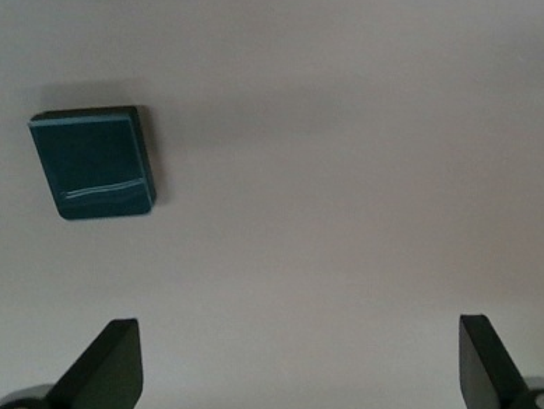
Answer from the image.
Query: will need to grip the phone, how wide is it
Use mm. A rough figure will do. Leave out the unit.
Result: 73
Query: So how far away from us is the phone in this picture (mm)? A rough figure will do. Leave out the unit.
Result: 378
